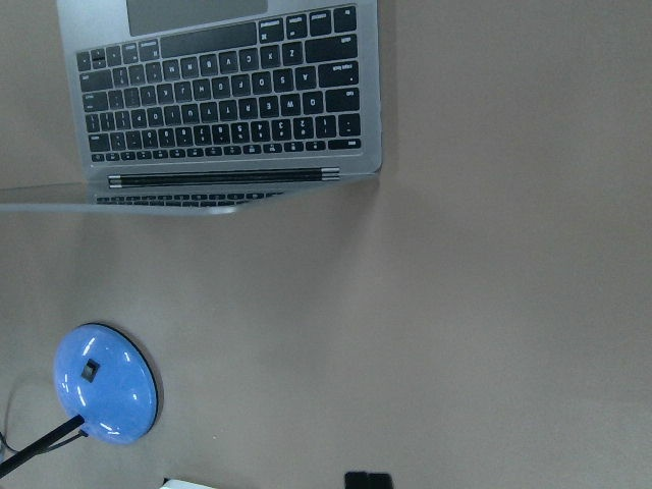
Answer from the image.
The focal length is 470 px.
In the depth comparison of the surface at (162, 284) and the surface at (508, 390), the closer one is the surface at (508, 390).
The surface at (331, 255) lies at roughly 40.1 cm from the camera.
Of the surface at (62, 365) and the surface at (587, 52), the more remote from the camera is the surface at (62, 365).
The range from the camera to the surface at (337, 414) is 43.4 cm.
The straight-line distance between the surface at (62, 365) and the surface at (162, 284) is 17.8 cm.
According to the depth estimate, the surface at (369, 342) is 40.6 cm from the camera.
